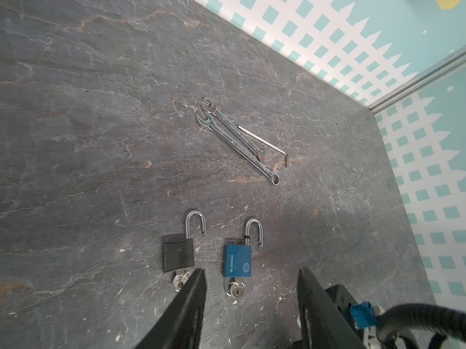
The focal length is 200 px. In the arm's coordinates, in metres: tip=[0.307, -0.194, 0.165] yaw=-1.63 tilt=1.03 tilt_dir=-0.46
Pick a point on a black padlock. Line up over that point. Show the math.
Black padlock: pixel (179, 254)
Going straight down, the gripper lands at: (169, 275)
Error right in the picture ≈ 0.004 m
Error up in the picture ≈ 0.019 m
Picture right, in the arm's axes = (cos(yaw), sin(yaw)) = (cos(-1.63), sin(-1.63)) = (-0.059, -0.998)
Picture up, in the arm's axes = (-sin(yaw), cos(yaw)) = (0.998, -0.059)
Move = error right × picture right + error up × picture up = 0.004 × (-0.059, -0.998) + 0.019 × (0.998, -0.059) = (0.019, -0.005) m
Goal = tip + move = (0.307, -0.194) + (0.019, -0.005) = (0.326, -0.199) m
Distance to move = √(0.019² + (-0.005)²) = 0.01965 m
Lined up already (within 0.02 m)? 0.01965 < 0.02, so yes
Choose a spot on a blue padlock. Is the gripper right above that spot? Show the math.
Blue padlock: pixel (237, 261)
Going straight down, the gripper lands at: (169, 275)
Error right in the picture ≈ 0.075 m
Error up in the picture ≈ 0.013 m
Picture right, in the arm's axes = (cos(yaw), sin(yaw)) = (cos(-1.63), sin(-1.63)) = (-0.059, -0.998)
Picture up, in the arm's axes = (-sin(yaw), cos(yaw)) = (0.998, -0.059)
Move = error right × picture right + error up × picture up = 0.075 × (-0.059, -0.998) + 0.013 × (0.998, -0.059) = (0.009, -0.076) m
Goal = tip + move = (0.307, -0.194) + (0.009, -0.076) = (0.316, -0.270) m
Distance to move = √(0.009² + (-0.076)²) = 0.077 m
Lined up (within 0.02 m)? 0.077 ≥ 0.02, so no
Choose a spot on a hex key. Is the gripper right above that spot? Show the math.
Hex key: pixel (265, 142)
Going straight down, the gripper lands at: (169, 275)
Error right in the picture ≈ 0.133 m
Error up in the picture ≈ 0.200 m
Picture right, in the arm's axes = (cos(yaw), sin(yaw)) = (cos(-1.63), sin(-1.63)) = (-0.059, -0.998)
Picture up, in the arm's axes = (-sin(yaw), cos(yaw)) = (0.998, -0.059)
Move = error right × picture right + error up × picture up = 0.133 × (-0.059, -0.998) + 0.200 × (0.998, -0.059) = (0.192, -0.145) m
Goal = tip + move = (0.307, -0.194) + (0.192, -0.145) = (0.499, -0.339) m
Distance to move = √(0.192² + (-0.145)²) = 0.241 m
Lined up (within 0.02 m)? 0.241 ≥ 0.02, so no
